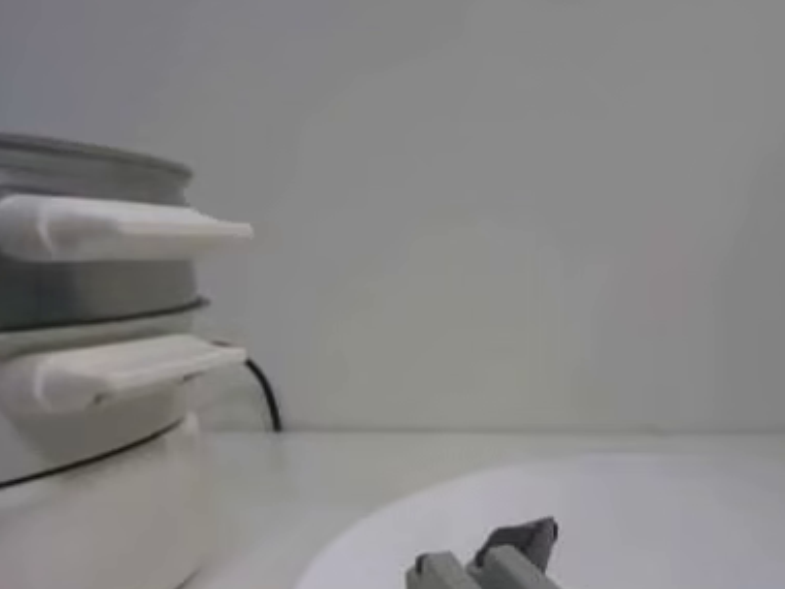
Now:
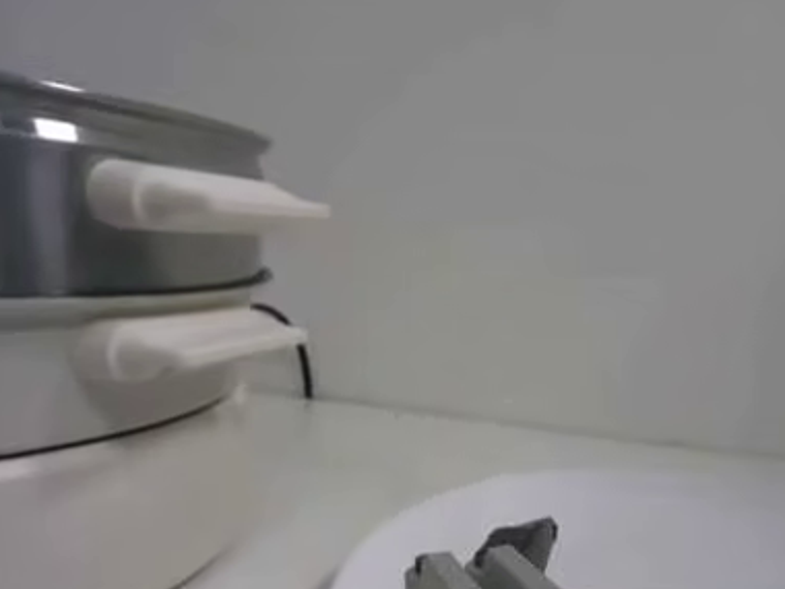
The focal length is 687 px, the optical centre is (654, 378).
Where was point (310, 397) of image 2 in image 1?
[279, 431]
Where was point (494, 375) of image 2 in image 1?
[459, 384]
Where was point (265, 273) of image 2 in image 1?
[201, 300]
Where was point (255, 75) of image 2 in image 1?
[184, 117]
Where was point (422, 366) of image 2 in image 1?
[386, 385]
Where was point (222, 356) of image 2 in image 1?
[154, 379]
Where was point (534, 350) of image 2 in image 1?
[494, 355]
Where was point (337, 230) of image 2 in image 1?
[285, 260]
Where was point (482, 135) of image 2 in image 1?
[416, 149]
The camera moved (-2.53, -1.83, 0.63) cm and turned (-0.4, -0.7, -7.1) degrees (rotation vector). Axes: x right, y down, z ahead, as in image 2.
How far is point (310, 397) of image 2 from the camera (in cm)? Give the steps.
In image 1: (279, 431)
Lens distortion: small
With the camera's turn undone = (279, 431) rotated by (0.4, 0.7, 7.1) degrees = (287, 380)
Shift in x = 287 - 310 = -23 px
Pixels from centre = 287 - 654 = -367 px
Depth = (focal length * move right - pixels from centre * move ahead) / shift = (687 * (-2.53) - (-367) * 0.63) / (-23) = (-1738.11 - (-231.21)) / (-23) = -1506.9 / (-23) = 65.5 cm
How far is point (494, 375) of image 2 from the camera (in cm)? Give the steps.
In image 1: (459, 384)
Lens distortion: small
With the camera's turn undone = (459, 384) rotated by (0.4, 0.7, 7.1) degrees = (469, 356)
Shift in x = 469 - 494 = -25 px
Pixels from centre = 469 - 654 = -185 px
Depth = (focal length * move right - pixels from centre * move ahead) / shift = (687 * (-2.53) - (-185) * 0.63) / (-25) = (-1738.11 - (-116.55)) / (-25) = -1621.56 / (-25) = 64.9 cm
